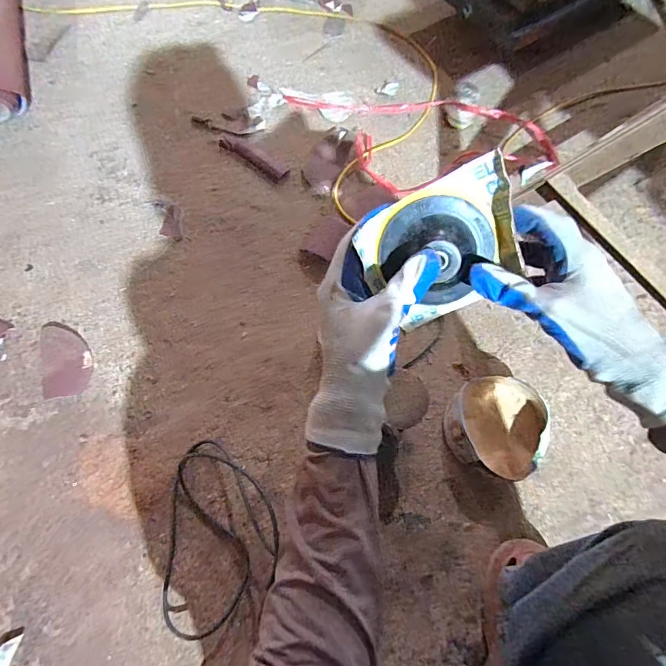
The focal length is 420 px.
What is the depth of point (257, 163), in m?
0.855
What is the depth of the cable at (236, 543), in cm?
60.9
